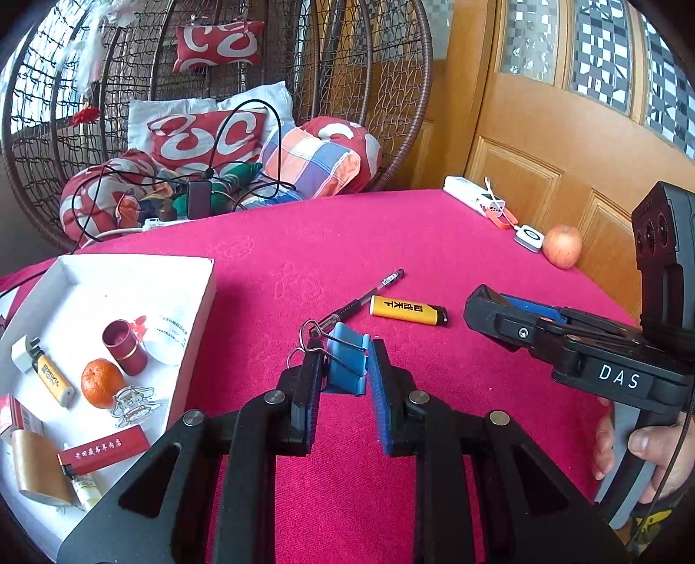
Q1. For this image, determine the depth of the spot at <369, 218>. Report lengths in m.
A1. Approx. 0.425 m

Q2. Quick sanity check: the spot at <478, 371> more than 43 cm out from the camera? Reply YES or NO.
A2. NO

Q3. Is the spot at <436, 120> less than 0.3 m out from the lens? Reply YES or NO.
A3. NO

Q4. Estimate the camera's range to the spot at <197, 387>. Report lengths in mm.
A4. Approx. 176 mm

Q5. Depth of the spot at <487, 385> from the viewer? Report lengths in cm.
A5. Approx. 20.7 cm

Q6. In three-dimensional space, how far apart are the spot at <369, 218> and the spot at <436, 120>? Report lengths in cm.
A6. Approx. 43.5 cm

